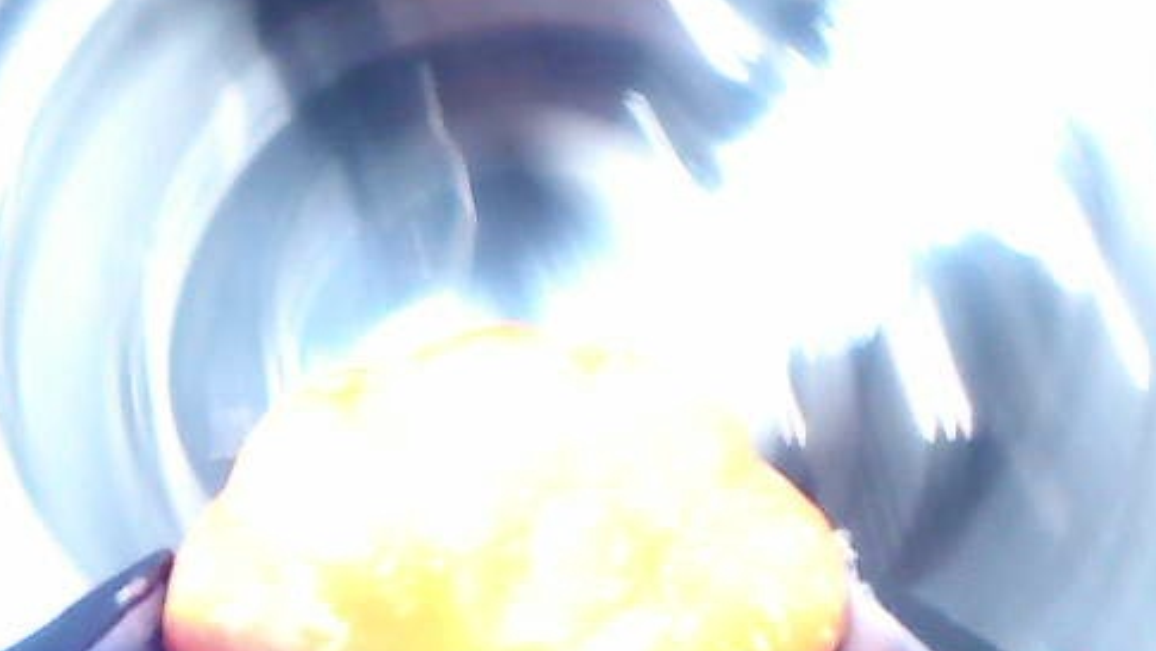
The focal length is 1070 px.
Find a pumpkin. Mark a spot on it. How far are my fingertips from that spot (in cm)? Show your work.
Where the fingertips would meet: at (499, 578), depth ≈ 13.4 cm
Pumpkin: at (506, 635), depth ≈ 10.9 cm
Ahead = object depth - fingertip depth = 10.9 - 13.4 = -2.5 cm
Right of the fingertips ≈ 0.1 cm
Down from the fingertips ≈ 0.1 cm
Straight-line distance = sqrt(ahead^2 + right^2 + down^2) = sqrt((-2.5)^2 + 0.1^2 + 0.1^2) = 2.5 cm
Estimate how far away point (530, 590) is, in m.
0.110
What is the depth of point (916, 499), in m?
0.240
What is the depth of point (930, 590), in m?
0.229
